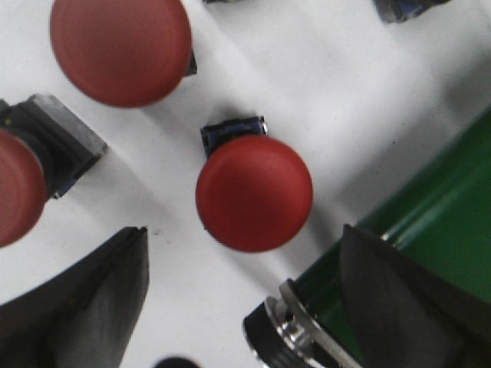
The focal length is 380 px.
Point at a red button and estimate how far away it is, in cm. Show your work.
Pixel: (123, 50)
Edges: (55, 53), (190, 53)
Apparent size = 190 − 55 = 135 px
True size ≈ 3.7 cm
Depth = focal length × true size ÷ apparent size = 380 × 3.7 ÷ 135 = 10.4 cm
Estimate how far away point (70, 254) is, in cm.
19.7
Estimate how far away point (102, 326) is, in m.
0.085
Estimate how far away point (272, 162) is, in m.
0.118
